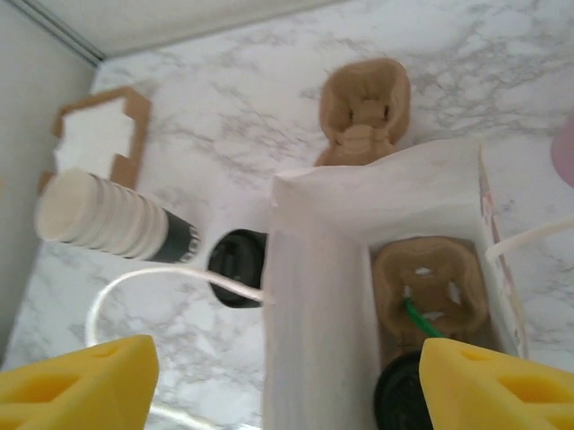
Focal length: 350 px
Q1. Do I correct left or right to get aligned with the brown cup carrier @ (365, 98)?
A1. right

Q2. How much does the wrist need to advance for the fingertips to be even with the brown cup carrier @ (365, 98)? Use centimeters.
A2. 41.7

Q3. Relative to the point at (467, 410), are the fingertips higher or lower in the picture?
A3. higher

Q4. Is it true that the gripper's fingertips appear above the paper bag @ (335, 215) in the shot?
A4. no

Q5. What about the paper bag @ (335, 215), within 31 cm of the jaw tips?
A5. yes

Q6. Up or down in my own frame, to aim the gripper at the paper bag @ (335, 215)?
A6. down

